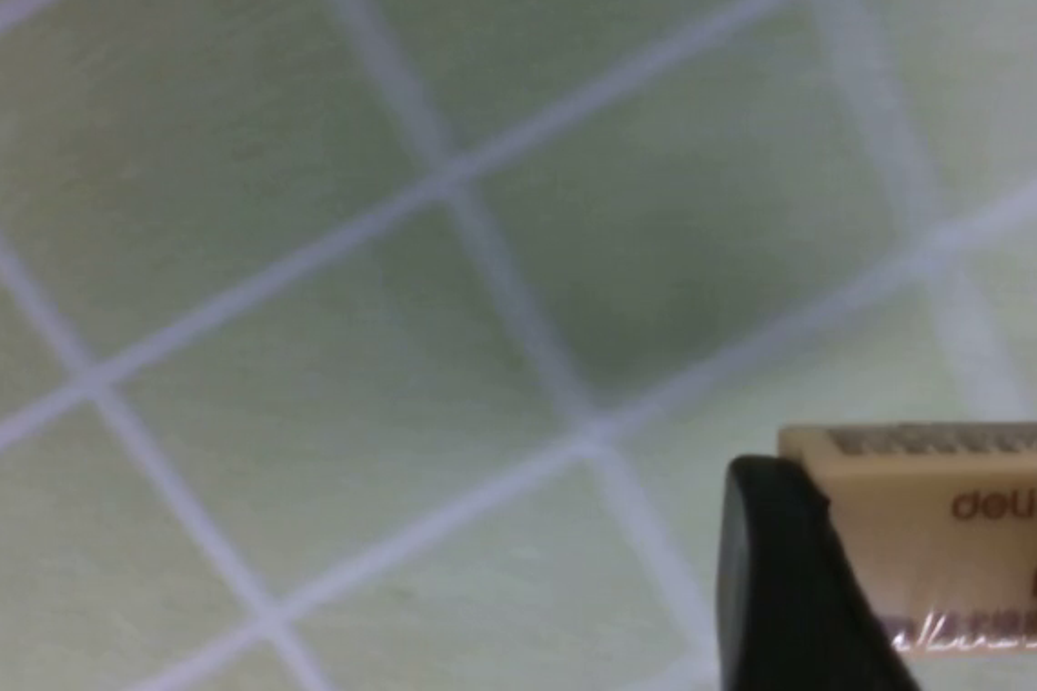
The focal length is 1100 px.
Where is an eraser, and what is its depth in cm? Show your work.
Pixel: (970, 526)
Opposite edges: (941, 425), (946, 654)
Apparent size = √((946 − 941)² + (654 − 425)²) = 229 px
True size ≈ 2.3 cm
Depth = focal length × true size ÷ apparent size = 1100 × 2.3 ÷ 229 = 11.0 cm
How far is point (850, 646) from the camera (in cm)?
7.8
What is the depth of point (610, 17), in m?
0.142
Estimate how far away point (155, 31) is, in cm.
13.7
